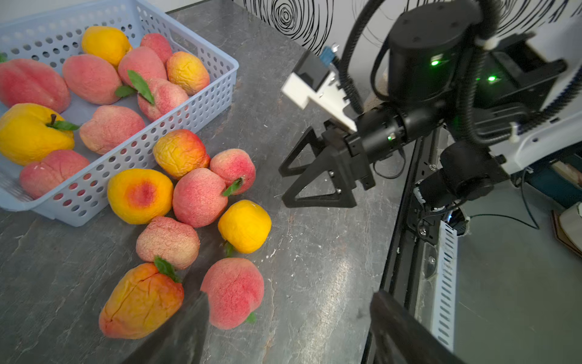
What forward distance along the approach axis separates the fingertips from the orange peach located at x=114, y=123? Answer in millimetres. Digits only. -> 216
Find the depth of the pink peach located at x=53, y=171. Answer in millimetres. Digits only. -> 232
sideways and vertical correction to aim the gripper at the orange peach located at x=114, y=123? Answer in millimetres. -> left: 235, up: 32
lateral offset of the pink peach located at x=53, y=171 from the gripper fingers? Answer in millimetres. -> left: 269
